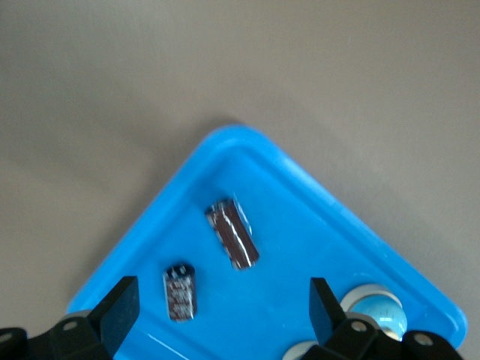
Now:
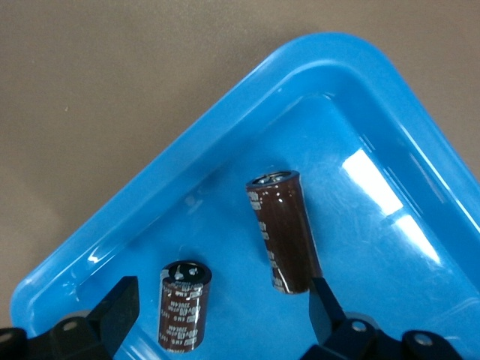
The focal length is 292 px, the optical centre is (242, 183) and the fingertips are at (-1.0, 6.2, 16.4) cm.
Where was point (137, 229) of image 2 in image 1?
[142, 250]
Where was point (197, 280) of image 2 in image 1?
[186, 275]
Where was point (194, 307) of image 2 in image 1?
[188, 291]
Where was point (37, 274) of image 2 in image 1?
[81, 291]
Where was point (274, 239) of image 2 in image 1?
[226, 241]
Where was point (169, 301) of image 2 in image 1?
[172, 290]
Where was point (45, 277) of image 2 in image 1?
[87, 292]
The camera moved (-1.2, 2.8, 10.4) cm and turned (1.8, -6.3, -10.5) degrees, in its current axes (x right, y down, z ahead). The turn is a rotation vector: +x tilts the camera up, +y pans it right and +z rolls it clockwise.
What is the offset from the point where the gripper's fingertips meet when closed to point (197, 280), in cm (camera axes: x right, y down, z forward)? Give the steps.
Same point in image 1: (186, 275)
Lens distortion: small
Corrected for the turn = (186, 275) rotated by (-1.8, 6.3, 10.5) degrees = (202, 275)
Disparity in x = 202 − 197 = 5 px, too small to triangulate
Estimated depth ≈ 17.0 cm
Right of the camera = (x − centre x) × depth ÷ focal length = (197 − 242) × 17.0 ÷ 292 = -2.6 cm
Down from the camera = (y − centre y) × depth ÷ focal length = (280 − 183) × 17.0 ÷ 292 = 5.6 cm
From the fingertips = (right, down, depth) − fingertips = (-2.6, 5.6, 17.0) − (-1.0, 6.2, 16.4) = (-1.6, -0.6, 0.6) cm
Would the fingertips close on that exact spot? maybe
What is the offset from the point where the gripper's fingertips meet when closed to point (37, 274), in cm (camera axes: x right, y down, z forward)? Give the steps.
Same point in image 1: (81, 291)
Lens distortion: small
Corrected for the turn = (81, 291) rotated by (-1.8, 6.3, 10.5) degrees = (102, 268)
Disparity in x = 102 − 37 = 65 px
Pixels from centre = 102 − 242 = -140 px
Depth = (focal length × move right − pixels from centre × move ahead) ÷ disparity = (292 × (-1.2) − (-140) × 10.4) ÷ 65 = (-350.4 − (-1456)) ÷ 65 = 1105.6 ÷ 65 = 17.0 cm
Right of the camera = (x − centre x) × depth ÷ focal length = (37 − 242) × 17.0 ÷ 292 = -11.9 cm
Down from the camera = (y − centre y) × depth ÷ focal length = (274 − 183) × 17.0 ÷ 292 = 5.3 cm
From the fingertips = (right, down, depth) − fingertips = (-11.9, 5.3, 17.0) − (-1.0, 6.2, 16.4) = (-10.9, -0.9, 0.6) cm
Would the fingertips close on that exact spot? no
